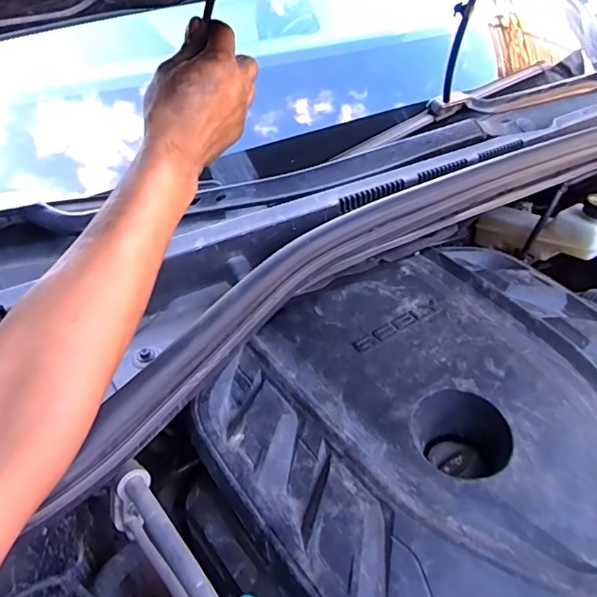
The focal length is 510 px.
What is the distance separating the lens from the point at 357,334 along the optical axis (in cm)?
58.0

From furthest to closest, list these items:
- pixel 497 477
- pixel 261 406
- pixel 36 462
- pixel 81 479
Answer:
pixel 261 406 → pixel 497 477 → pixel 81 479 → pixel 36 462

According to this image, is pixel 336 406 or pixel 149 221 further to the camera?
pixel 336 406

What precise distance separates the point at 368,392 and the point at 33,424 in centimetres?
33.4

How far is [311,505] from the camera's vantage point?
44.3 centimetres

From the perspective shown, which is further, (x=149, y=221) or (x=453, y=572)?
(x=453, y=572)

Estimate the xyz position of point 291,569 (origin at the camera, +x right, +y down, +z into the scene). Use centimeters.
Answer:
(-0.6, 21.8, 40.7)

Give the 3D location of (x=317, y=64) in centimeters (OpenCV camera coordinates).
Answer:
(6.0, -71.5, 156.2)

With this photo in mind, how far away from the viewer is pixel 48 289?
312 mm

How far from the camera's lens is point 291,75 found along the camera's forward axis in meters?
1.592

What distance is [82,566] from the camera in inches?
19.49

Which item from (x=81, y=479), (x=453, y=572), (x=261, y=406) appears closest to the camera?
(x=81, y=479)

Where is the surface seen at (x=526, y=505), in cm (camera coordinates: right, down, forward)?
(20.2, 18.3, 44.3)

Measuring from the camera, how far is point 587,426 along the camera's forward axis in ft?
1.651

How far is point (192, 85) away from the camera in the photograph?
38.9 cm

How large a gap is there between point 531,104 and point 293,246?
536 mm

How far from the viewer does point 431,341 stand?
0.571 metres

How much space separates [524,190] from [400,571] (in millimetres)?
491

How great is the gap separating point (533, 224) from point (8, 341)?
0.770 m

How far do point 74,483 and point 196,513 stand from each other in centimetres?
27.6

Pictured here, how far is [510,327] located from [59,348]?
507 millimetres

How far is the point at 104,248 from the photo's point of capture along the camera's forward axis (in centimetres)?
32.7

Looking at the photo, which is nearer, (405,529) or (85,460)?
(85,460)
